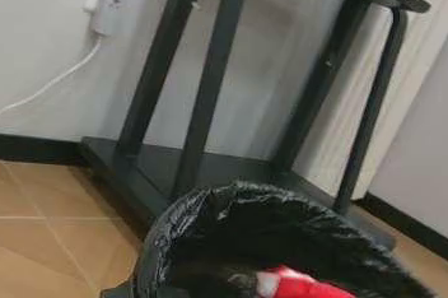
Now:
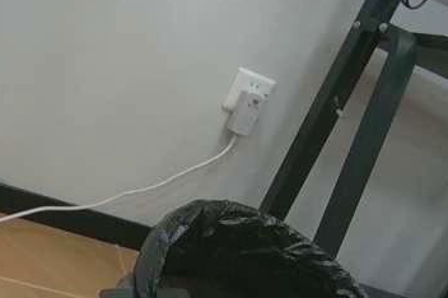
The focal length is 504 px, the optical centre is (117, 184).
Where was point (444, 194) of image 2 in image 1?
[270, 66]
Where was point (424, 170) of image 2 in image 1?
[255, 47]
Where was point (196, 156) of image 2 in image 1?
[66, 61]
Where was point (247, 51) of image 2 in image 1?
out of view
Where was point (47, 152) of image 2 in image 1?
out of view
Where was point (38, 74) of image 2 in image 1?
out of view
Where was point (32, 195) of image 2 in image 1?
out of view
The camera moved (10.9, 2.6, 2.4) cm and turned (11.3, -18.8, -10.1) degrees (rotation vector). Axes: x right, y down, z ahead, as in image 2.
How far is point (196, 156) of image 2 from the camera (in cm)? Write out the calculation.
Match in image 1: (66, 61)
Lens distortion: small
Without the rotation = (66, 61) rotated by (-11.3, 18.8, 10.1) degrees = (246, 169)
Parallax in x = 246 - 196 = 50 px
Pixels from centre = 246 - 117 = 129 px
Depth = (focal length * move right - pixels from centre * move ahead) / parallax = (504 * 10.9 - 129 * 2.4) / 50 = (5493.6 - 309.6) / 50 = 5184 / 50 = 103.7 cm
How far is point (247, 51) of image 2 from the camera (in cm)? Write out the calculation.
Match in image 1: out of view, so can't triangulate
Estimated depth ~ 97.9 cm
